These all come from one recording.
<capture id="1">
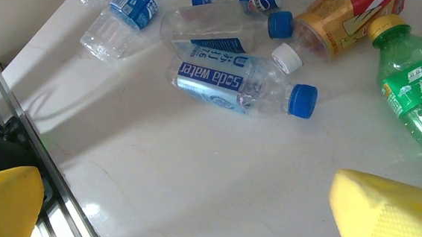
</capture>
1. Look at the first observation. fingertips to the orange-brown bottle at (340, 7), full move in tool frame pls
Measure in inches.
right 5.9, up 0.3 and forward 8.4
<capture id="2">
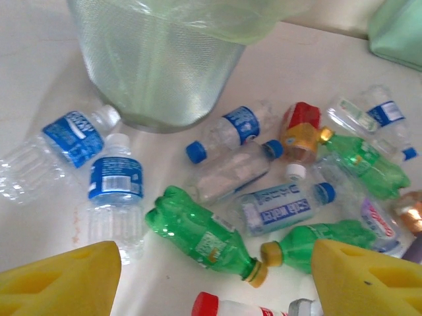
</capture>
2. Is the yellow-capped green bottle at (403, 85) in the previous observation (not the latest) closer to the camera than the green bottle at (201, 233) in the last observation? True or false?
true
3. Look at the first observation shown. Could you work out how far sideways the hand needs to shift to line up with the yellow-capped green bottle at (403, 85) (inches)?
right 6.9
